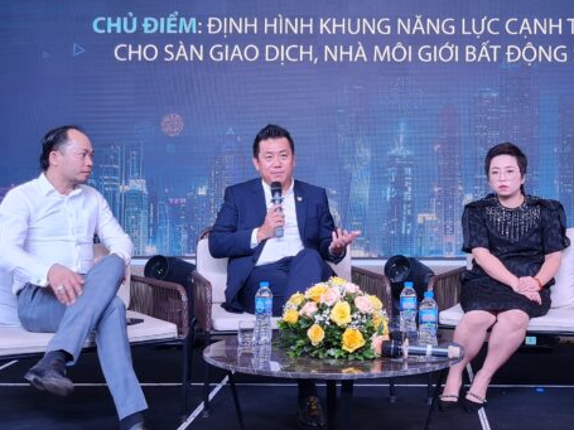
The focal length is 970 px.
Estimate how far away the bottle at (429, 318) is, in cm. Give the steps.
Endpoints: (430, 286), (430, 343)
True span ≈ 19.1 cm
Apparent span = 343 − 286 = 57 px
Depth = focal length × true span / apparent span = 970 × 19.1 / 57 = 325.0 cm
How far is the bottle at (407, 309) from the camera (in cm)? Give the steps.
Endpoints: (408, 281), (407, 337)
True span ≈ 20.2 cm
Apparent span = √((408 − 407)² + (337 − 281)²) = 56 px
Depth = focal length × true span / apparent span = 970 × 20.2 / 56 = 349.9 cm
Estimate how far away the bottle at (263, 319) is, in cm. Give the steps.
Endpoints: (264, 280), (262, 348)
True span ≈ 24.3 cm
Apparent span = √((264 − 262)² + (348 − 280)²) = 68 px
Depth = focal length × true span / apparent span = 970 × 24.3 / 68 = 346.6 cm
